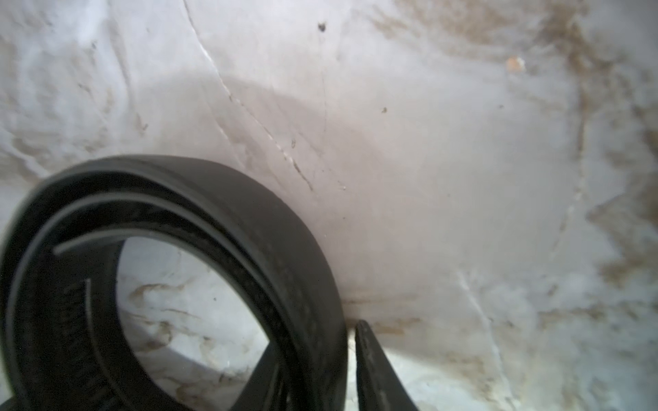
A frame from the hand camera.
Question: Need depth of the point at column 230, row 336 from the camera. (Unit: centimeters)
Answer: 10.9 centimeters

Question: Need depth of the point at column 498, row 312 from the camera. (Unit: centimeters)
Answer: 8.6 centimeters

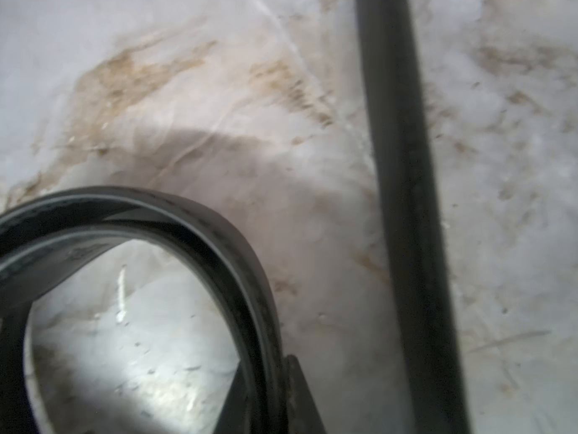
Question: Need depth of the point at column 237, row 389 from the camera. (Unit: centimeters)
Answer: 7.6 centimeters

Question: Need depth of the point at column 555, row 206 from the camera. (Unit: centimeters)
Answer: 10.5 centimeters

